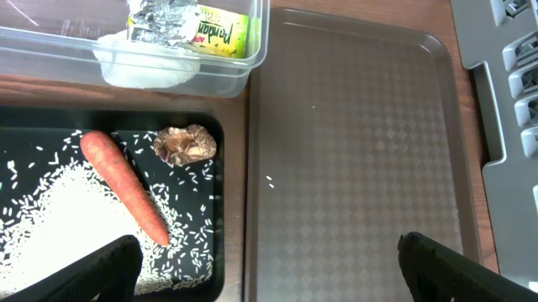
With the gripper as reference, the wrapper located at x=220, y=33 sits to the left.
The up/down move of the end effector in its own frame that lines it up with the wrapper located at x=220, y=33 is 56 mm up.
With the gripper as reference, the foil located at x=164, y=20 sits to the left.
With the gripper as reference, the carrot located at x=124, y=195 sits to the left.
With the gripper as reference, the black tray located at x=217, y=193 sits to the left.
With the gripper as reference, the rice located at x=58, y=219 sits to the left.
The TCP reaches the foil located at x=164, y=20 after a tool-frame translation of 107 mm to the left, 71 mm up and 232 mm forward.
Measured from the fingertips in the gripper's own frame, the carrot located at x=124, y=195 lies 143 mm to the left, 83 mm down and 149 mm forward.
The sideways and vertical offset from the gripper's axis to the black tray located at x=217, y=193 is 59 mm to the left and 102 mm down.
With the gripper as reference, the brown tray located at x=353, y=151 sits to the right.
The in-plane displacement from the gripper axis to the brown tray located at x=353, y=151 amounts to 106 mm to the right and 82 mm down.
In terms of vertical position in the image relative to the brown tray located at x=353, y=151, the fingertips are further down.
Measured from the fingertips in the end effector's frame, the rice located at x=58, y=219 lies 207 mm to the left, 104 mm down and 136 mm forward.
